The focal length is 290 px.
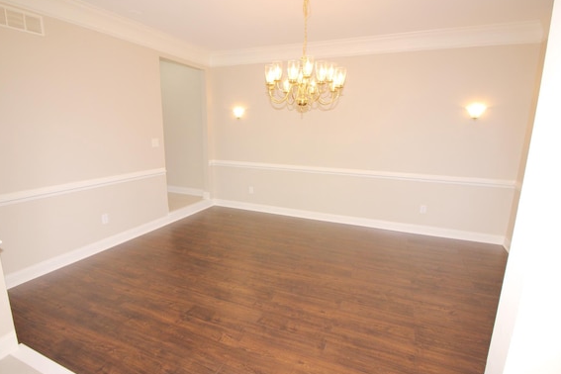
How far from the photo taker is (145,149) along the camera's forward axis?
4.10 m

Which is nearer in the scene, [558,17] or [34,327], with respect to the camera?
[558,17]

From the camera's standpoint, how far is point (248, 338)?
2.12 m

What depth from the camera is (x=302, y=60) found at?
2.46m

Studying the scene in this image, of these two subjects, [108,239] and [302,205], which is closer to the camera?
[108,239]

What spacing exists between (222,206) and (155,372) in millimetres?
3978

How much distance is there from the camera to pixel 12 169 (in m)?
2.62

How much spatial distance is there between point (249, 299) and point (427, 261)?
88.8 inches

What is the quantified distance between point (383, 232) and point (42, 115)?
4541 millimetres

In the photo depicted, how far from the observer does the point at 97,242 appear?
349 cm

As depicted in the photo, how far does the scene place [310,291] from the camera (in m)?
2.79

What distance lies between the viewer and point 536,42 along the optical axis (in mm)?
3596

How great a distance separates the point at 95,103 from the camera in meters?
3.34

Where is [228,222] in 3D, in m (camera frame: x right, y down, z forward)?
(-0.88, 0.59, 4.74)

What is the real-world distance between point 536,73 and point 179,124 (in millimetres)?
5710

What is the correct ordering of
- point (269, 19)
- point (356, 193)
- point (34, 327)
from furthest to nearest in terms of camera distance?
point (356, 193) > point (269, 19) > point (34, 327)

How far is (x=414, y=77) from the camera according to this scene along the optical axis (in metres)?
4.12

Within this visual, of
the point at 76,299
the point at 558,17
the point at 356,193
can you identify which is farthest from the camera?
the point at 356,193

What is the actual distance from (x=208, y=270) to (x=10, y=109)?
2.42m

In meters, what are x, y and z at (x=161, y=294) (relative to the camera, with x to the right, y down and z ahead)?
(-1.13, 1.02, 2.64)

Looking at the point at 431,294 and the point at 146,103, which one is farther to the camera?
the point at 146,103

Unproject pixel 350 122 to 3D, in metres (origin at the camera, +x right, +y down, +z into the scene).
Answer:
(1.09, -1.00, 4.53)

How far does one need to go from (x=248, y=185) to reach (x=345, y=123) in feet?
6.83
